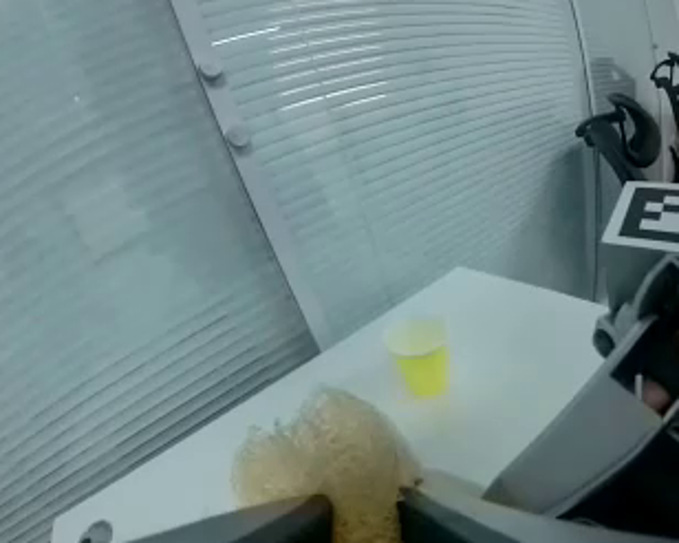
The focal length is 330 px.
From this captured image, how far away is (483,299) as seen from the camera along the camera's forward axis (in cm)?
49.0

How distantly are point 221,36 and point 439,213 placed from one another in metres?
0.491

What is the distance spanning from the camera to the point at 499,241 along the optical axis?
0.793 m

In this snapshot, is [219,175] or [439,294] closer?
[219,175]

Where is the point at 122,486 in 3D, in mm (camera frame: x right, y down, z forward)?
(-306, 283, 356)

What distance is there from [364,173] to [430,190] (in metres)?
0.160

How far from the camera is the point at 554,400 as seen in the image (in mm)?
289

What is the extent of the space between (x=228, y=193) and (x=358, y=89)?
273 millimetres

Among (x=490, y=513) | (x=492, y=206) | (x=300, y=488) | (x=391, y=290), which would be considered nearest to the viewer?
(x=490, y=513)

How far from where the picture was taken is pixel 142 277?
16.56 inches

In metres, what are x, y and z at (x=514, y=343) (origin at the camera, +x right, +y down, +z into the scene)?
(0.222, 0.087, 0.382)

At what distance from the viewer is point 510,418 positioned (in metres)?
0.288

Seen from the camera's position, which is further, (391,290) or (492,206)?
(492,206)

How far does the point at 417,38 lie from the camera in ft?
1.863

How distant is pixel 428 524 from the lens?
0.073m

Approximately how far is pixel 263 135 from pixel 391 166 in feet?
0.765

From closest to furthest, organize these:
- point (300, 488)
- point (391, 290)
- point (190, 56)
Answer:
point (300, 488), point (190, 56), point (391, 290)

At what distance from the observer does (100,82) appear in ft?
1.159

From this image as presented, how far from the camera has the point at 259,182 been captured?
455 millimetres

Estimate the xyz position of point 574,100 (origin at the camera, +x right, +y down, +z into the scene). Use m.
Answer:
(0.738, -0.579, 0.896)

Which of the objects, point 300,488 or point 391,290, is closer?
point 300,488

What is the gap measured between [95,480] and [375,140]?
0.727 meters

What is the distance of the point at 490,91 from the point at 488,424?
72.1 cm
